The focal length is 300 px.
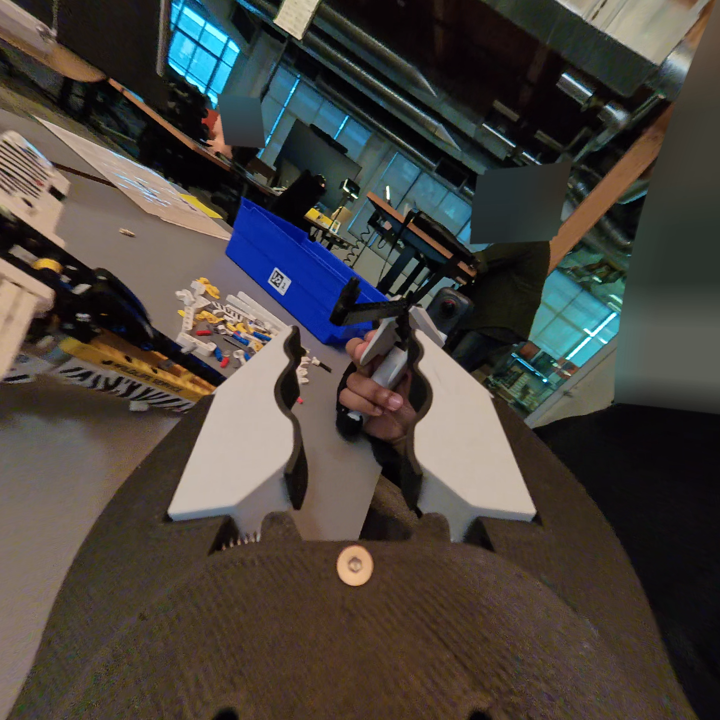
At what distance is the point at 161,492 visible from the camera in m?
0.065

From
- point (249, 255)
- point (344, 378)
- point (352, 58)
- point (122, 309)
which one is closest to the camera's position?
point (122, 309)

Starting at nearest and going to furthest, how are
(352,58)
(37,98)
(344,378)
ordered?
(344,378) < (37,98) < (352,58)

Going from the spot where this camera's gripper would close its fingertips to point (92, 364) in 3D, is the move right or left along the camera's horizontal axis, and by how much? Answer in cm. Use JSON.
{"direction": "left", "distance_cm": 13.3}

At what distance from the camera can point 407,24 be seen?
3726mm

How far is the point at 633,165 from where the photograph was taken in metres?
2.280

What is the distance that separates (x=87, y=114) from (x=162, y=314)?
16.593 ft

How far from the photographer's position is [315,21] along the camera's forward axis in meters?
4.325

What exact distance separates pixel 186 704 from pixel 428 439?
0.199ft

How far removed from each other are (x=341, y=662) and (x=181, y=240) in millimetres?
567

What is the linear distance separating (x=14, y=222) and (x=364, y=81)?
20.562 ft

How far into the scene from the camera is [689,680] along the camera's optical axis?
146 millimetres

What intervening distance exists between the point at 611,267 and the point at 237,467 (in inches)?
240.17

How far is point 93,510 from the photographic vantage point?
0.465 ft

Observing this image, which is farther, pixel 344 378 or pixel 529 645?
pixel 344 378

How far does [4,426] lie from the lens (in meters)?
0.146

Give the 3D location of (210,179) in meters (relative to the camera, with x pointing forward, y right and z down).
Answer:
(2.402, -1.191, -1.433)

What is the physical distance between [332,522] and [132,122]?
5899 mm

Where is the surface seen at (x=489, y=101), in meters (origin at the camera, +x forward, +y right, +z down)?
(3.847, 1.655, -3.293)

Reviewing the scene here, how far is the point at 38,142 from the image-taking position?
17.43 inches

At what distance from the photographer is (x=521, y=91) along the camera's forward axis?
343.7 cm

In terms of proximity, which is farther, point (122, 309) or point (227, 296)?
point (227, 296)

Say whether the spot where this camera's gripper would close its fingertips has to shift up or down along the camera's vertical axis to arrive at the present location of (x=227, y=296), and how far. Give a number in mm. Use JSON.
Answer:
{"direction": "up", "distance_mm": 72}

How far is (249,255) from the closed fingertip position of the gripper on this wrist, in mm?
462

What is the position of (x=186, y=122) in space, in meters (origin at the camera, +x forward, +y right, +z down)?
(2.072, -1.187, -1.632)

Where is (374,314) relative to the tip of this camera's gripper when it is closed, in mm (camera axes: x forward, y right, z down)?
(29, 8, -13)

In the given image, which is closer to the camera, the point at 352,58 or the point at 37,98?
the point at 37,98
